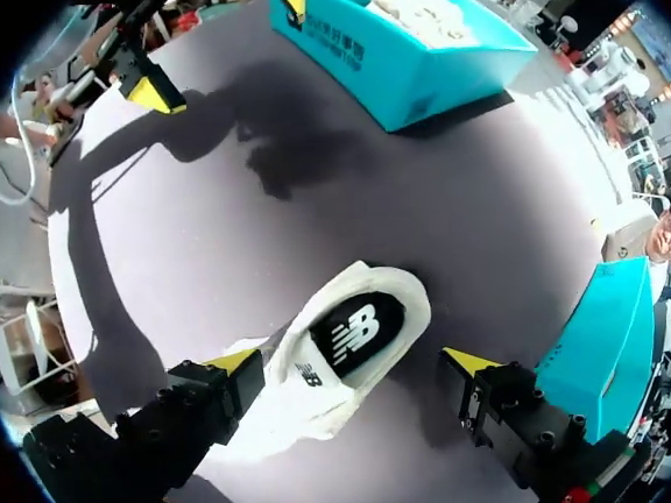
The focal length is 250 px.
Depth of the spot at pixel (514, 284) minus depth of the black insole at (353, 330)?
From the viewpoint, the spot at pixel (514, 284) is farther than the black insole at (353, 330) by approximately 63 mm.

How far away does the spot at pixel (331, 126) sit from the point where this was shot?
The spot at pixel (331, 126) appears at a camera distance of 288 mm.

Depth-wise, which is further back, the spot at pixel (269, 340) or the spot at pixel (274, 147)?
Out of the spot at pixel (269, 340) and the spot at pixel (274, 147), the one further from the camera is the spot at pixel (274, 147).

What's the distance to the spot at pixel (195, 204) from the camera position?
The spot at pixel (195, 204) sits 264 mm from the camera.

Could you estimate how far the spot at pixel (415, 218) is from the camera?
The depth at the spot at pixel (415, 218) is 274 mm.

